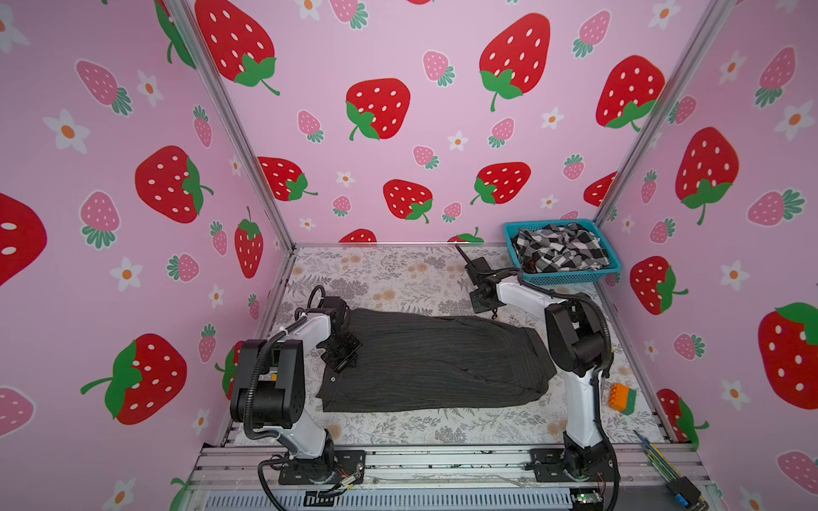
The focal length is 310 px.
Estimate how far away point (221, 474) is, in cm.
75.3
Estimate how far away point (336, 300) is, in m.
0.803
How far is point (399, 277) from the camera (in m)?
1.136
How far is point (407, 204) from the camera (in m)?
1.131
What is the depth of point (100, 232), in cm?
53.6
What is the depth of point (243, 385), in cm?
47.0
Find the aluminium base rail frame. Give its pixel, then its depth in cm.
(511, 478), 74.4 cm
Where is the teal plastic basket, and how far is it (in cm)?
(541, 250), 107.7 cm
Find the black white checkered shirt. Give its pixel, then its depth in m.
(541, 249), 1.077 m
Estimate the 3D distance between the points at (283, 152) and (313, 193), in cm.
16.4
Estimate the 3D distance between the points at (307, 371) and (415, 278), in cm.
46.8
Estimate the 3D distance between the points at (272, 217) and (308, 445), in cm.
81.7
